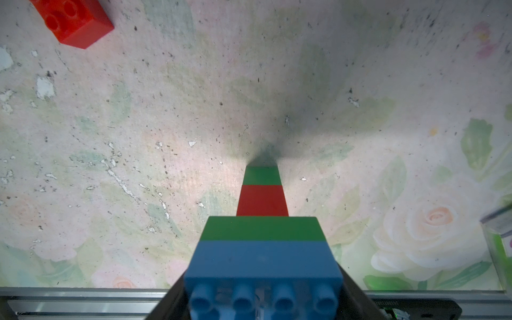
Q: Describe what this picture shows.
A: A gripper at the bottom holds a blue toy brick in line with green and red bricks, above a worn floral surface with another red brick in the upper left corner.
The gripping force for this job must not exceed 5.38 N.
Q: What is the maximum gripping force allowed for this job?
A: 5.38 N
Q: State the gripper-frame displacement from the fingertips to the red brick @ <263, 200>. Use m. Roughly is fine.
A: right 0.00m, then up 0.01m, then forward 0.04m
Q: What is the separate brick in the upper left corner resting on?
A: The red brick is on a pale surface with a floral pattern.
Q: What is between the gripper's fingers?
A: a blue toy brick
